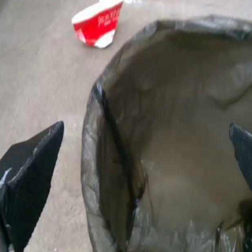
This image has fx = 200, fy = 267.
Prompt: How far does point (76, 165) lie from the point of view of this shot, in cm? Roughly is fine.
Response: 42

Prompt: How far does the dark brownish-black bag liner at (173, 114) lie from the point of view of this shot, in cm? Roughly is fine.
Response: 27

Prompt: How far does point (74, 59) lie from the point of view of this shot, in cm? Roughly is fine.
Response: 56

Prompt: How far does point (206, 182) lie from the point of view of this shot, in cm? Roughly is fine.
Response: 31

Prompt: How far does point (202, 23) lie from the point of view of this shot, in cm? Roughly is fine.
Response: 20

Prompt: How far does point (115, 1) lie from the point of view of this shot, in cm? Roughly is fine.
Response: 55

